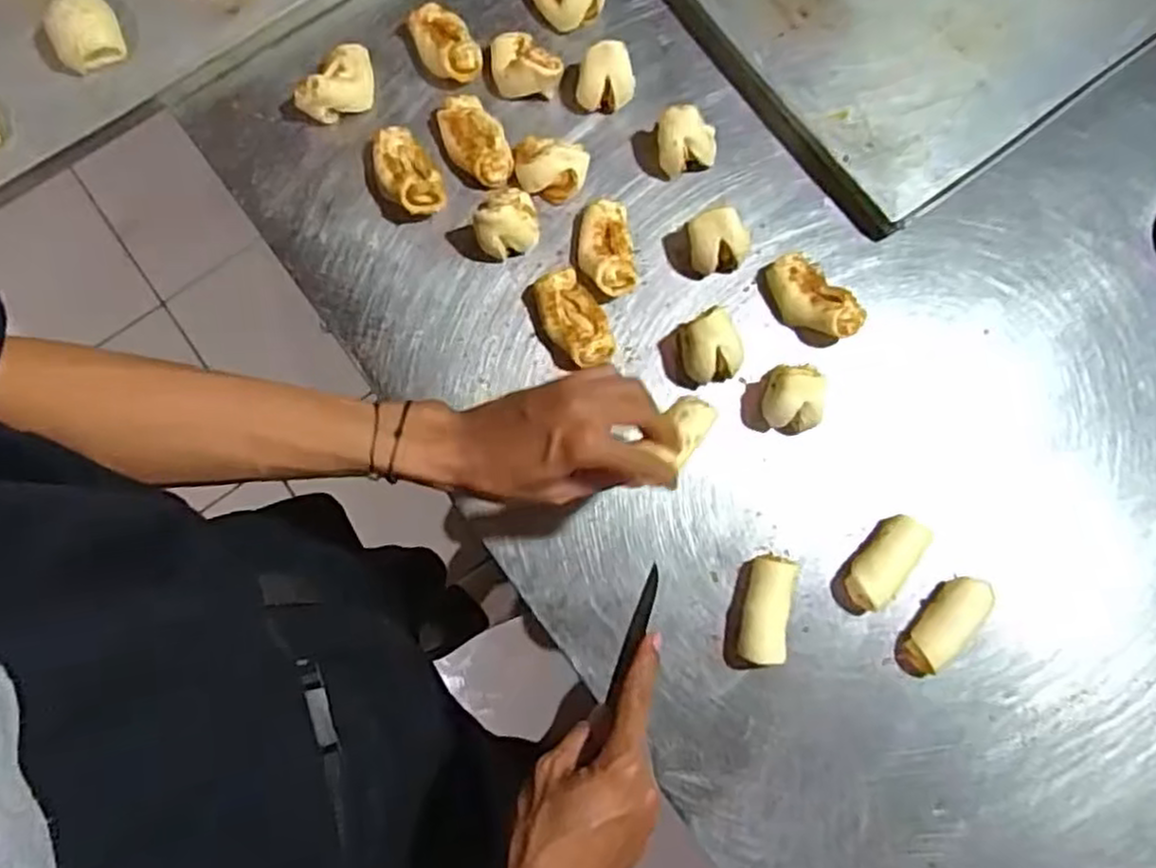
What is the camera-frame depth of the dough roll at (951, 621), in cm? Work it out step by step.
Edge pixels: (980, 579), (907, 673)
Real size across the line of sight ≈ 9.6 cm
Size in the image = √((980 − 907)² + (673 − 579)²) = 119 px
Focal length ≈ 740 px
Distance from the camera = focal length × real size ÷ size in the image = 740 × 9.6 ÷ 119 = 59.7 cm
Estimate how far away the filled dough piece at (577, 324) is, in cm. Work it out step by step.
Edge pixels: (554, 270), (590, 367)
Real size across the line of sight ≈ 9.0 cm
Size in the image = √((590 − 554)² + (367 − 270)²) = 103 px
Distance from the camera = focal length × real size ÷ size in the image = 740 × 9.0 ÷ 103 = 64.7 cm
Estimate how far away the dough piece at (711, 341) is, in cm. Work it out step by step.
Edge pixels: (714, 307), (713, 382)
Real size across the line of sight ≈ 6.3 cm
Size in the image = √((714 − 713)² + (382 − 307)²) = 75 px
Distance from the camera = focal length × real size ÷ size in the image = 740 × 6.3 ÷ 75 = 62.2 cm
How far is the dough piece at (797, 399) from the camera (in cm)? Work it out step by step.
Edge pixels: (793, 365), (793, 434)
Real size across the line of sight ≈ 5.8 cm
Size in the image = 434 − 365 = 69 px
Distance from the camera = focal length × real size ÷ size in the image = 740 × 5.8 ÷ 69 = 62.2 cm
